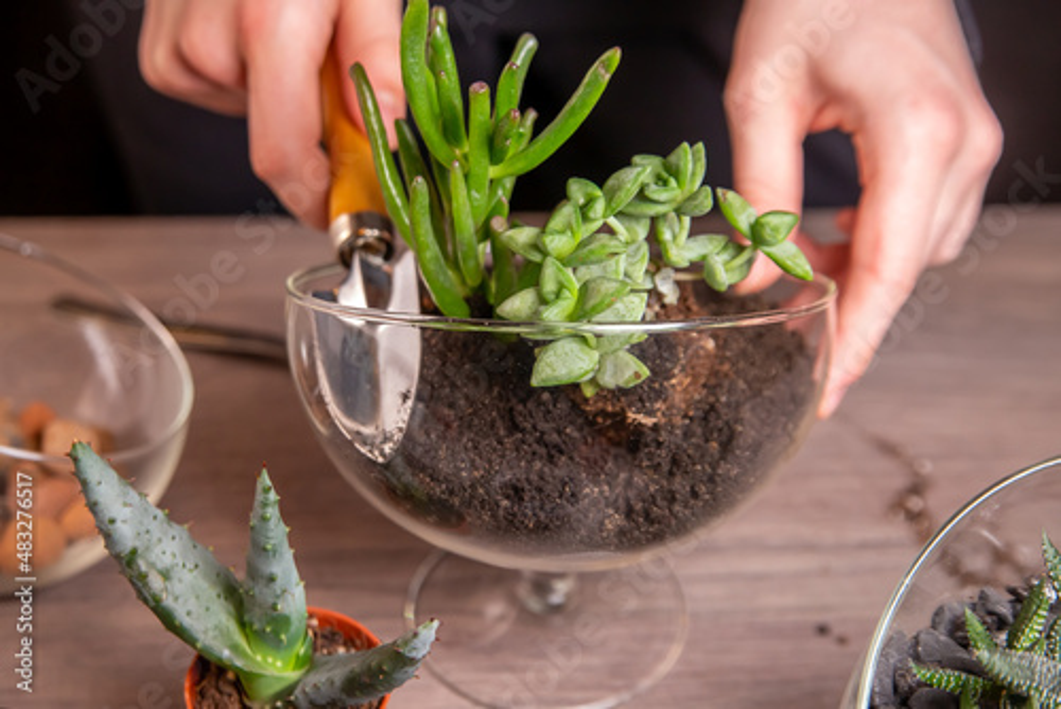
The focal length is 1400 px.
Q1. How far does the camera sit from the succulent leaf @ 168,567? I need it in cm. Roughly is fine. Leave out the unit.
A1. 38

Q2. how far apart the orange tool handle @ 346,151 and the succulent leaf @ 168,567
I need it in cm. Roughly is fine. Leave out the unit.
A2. 19

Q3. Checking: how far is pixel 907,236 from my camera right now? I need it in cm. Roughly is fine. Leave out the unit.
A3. 52

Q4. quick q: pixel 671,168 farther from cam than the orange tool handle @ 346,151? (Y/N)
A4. N

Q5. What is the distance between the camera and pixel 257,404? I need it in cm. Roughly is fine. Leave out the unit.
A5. 62

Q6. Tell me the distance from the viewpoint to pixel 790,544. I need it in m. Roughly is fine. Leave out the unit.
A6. 0.54

